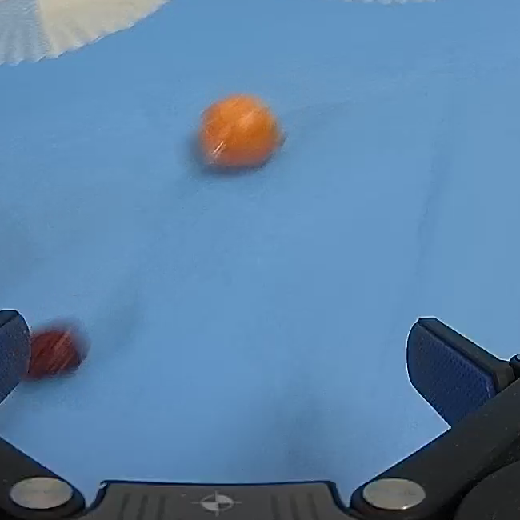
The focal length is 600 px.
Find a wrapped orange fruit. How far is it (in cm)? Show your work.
Position in the image: (238, 131)
Endpoints: (197, 138), (279, 126)
Apparent size = sqrt((279 - 197)^2 + (138 - 126)^2) = 83 px
Physical size: about 4.2 cm
Distance = focal length * physical size / apparent size = 600 * 4.2 / 83 = 30.4 cm
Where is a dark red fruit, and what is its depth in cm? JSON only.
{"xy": [57, 352], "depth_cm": 21.6}
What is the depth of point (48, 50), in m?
0.404
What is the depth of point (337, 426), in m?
0.204
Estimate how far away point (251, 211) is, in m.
0.287
